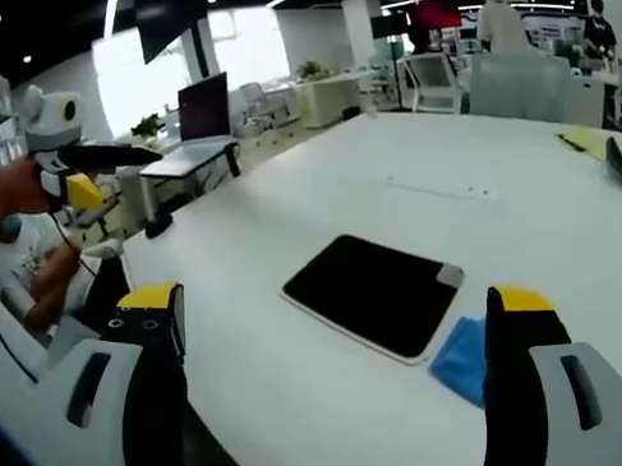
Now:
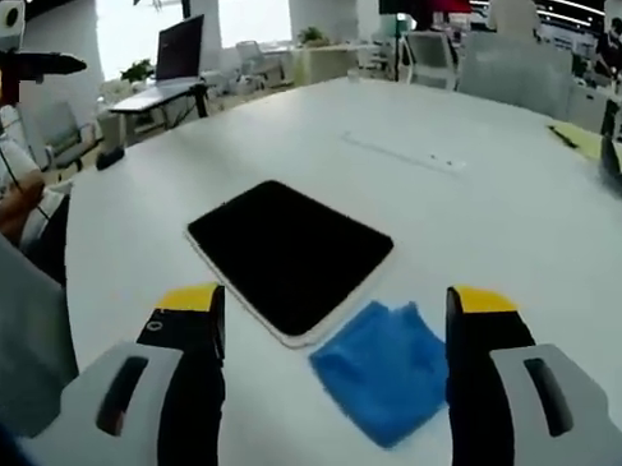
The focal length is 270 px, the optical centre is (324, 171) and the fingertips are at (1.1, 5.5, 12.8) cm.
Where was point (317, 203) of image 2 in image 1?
[390, 249]
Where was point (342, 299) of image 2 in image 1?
[440, 320]
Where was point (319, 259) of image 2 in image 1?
[411, 295]
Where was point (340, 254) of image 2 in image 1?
[425, 288]
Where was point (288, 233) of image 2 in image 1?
[376, 278]
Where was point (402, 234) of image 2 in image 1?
[467, 262]
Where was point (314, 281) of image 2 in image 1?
[414, 312]
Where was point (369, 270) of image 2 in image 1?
[451, 295]
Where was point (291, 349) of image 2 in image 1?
[413, 366]
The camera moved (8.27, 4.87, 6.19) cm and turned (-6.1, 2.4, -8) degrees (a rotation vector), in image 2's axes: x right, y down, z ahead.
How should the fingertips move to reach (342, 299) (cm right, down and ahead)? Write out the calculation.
Match in image 1: (440, 320)
Lens distortion: too large to triangulate
Depth by eye ≈ 22.5 cm
Right of the camera ≈ 1.7 cm
Down from the camera ≈ 11.6 cm
Offset = (right, down, depth) - fingertips = (1.7, 11.6, 22.5) - (1.1, 5.5, 12.8) = (0.6, 6.1, 9.7) cm
Would the fingertips close on that exact spot? no
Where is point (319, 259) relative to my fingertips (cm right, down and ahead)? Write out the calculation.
Match in image 1: (411, 295)
Lens distortion: too large to triangulate
Depth by eye ≈ 27.1 cm
Right of the camera ≈ -0.5 cm
Down from the camera ≈ 9.2 cm
Offset = (right, down, depth) - fingertips = (-0.5, 9.2, 27.1) - (1.1, 5.5, 12.8) = (-1.6, 3.7, 14.3) cm
Would the fingertips close on that exact spot? no
